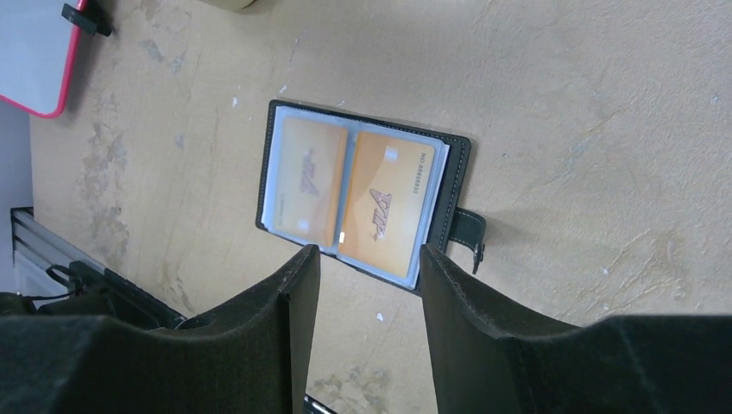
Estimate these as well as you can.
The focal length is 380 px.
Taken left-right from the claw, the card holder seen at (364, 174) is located 0.4 cm to the left.
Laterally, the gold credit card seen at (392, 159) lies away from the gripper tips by 1.4 cm to the right.
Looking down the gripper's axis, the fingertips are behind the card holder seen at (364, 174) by 9.3 cm.
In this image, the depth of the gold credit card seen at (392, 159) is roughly 23.6 cm.
